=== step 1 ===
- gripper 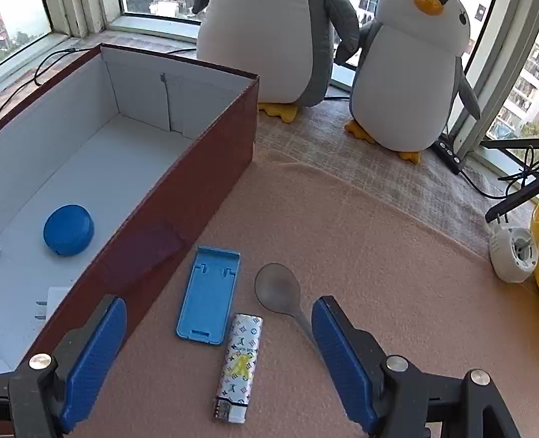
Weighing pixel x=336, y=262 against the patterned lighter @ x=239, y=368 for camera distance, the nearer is the patterned lighter @ x=239, y=368.
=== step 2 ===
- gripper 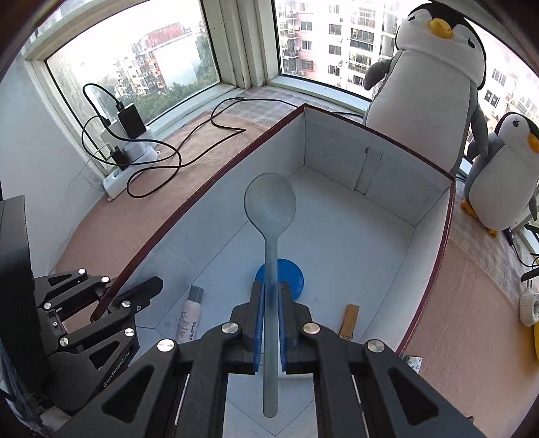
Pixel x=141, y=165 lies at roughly 32.3 centimetres from the camera.
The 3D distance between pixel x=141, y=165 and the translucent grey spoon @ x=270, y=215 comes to 32.4 centimetres.
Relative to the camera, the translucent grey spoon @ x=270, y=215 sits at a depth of 14.6 centimetres.
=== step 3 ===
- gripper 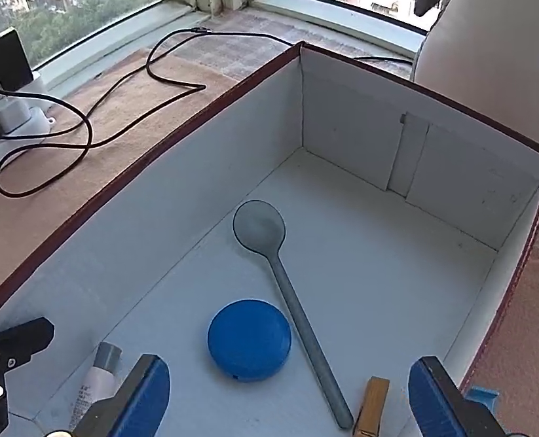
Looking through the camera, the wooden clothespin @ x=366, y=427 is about 19.3 centimetres away.
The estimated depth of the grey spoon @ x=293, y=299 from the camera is 25.4 centimetres.
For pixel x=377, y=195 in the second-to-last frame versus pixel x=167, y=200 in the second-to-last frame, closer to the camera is pixel x=377, y=195 in the second-to-last frame.
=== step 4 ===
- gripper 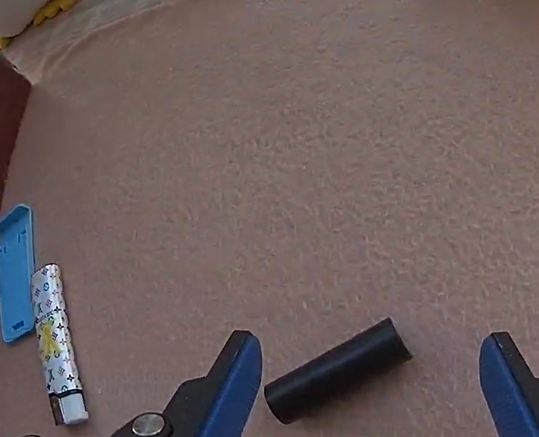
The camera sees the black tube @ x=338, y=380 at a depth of 14.1 centimetres.
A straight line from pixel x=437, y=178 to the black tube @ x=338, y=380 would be 8.5 centimetres long.
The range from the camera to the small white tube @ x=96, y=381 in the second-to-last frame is 21.3 centimetres.
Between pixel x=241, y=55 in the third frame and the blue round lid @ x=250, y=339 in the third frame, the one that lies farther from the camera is pixel x=241, y=55 in the third frame.
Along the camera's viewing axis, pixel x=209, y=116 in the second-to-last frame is 22.9 centimetres out.
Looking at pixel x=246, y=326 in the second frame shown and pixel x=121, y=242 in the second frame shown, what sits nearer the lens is pixel x=246, y=326 in the second frame shown.
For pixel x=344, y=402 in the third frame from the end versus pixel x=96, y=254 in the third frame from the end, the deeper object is pixel x=96, y=254 in the third frame from the end.
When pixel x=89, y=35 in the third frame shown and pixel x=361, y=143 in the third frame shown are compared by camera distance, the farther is pixel x=89, y=35 in the third frame shown.
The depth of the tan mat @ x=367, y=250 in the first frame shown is 28.3 centimetres.
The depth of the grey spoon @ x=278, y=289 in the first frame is 24.9 centimetres.
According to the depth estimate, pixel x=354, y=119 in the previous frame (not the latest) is 28.7 centimetres from the camera.
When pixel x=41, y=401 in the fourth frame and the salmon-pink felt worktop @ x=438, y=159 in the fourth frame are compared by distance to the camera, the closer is the salmon-pink felt worktop @ x=438, y=159 in the fourth frame.
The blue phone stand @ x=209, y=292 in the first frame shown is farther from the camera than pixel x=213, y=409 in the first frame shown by 4.6 centimetres.
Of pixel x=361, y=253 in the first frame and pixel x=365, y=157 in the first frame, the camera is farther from pixel x=365, y=157 in the first frame.
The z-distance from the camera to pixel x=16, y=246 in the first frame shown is 22.9 centimetres.
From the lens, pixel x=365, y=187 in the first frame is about 32.9 centimetres away.
